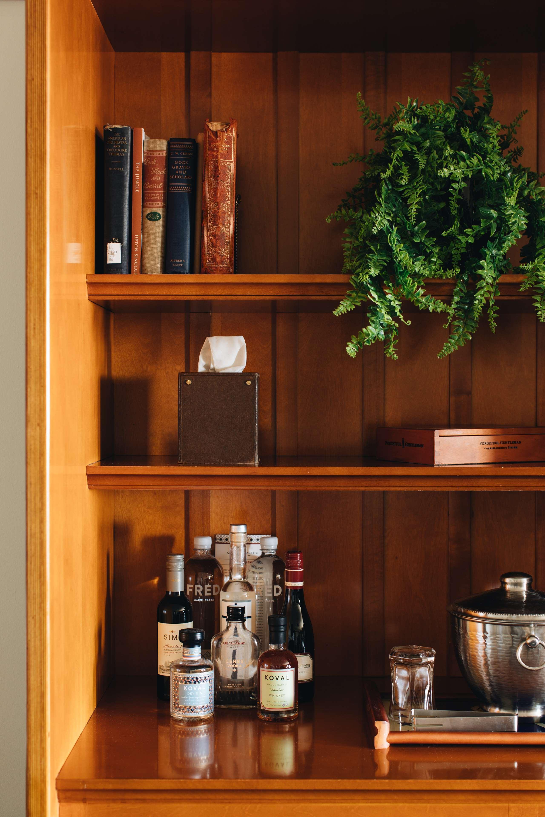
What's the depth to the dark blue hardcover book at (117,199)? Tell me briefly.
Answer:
Roughly 5.4 feet.
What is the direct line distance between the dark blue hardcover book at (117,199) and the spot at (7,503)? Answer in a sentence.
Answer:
I'd say 2.0 feet.
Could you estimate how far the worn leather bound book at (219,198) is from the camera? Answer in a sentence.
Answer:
The worn leather bound book at (219,198) sits about 5.4 feet away.
